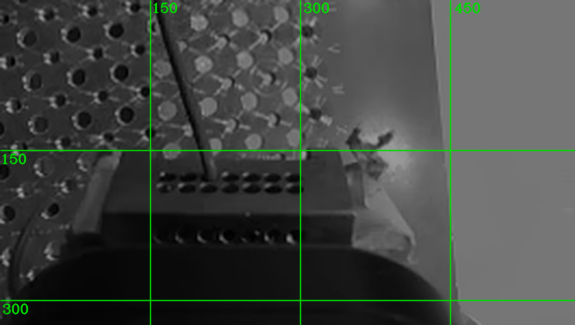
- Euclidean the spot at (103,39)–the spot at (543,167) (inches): 10
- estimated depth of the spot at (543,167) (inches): 15
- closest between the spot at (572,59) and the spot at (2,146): spot at (2,146)
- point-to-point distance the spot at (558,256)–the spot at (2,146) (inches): 12
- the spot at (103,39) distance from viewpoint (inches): 12
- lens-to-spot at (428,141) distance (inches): 14
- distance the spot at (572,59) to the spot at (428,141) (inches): 4
